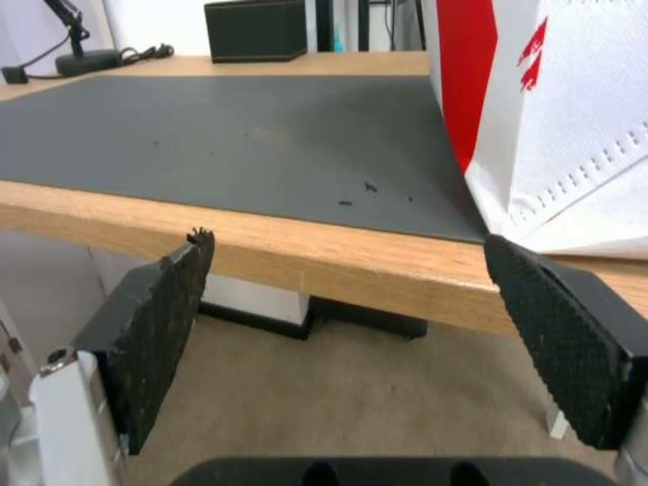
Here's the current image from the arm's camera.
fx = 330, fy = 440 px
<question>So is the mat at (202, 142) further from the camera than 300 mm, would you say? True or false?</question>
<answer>True.</answer>
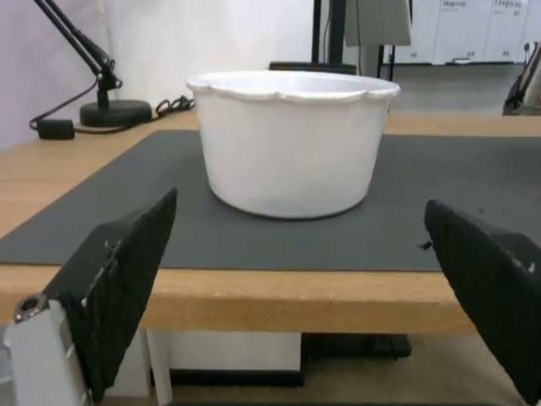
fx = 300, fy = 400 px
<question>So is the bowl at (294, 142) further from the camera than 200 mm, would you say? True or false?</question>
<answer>True.</answer>
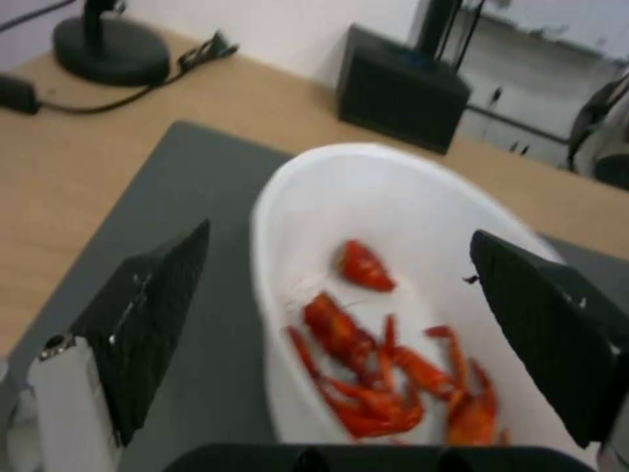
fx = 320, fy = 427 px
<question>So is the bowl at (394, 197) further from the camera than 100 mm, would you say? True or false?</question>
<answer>True.</answer>
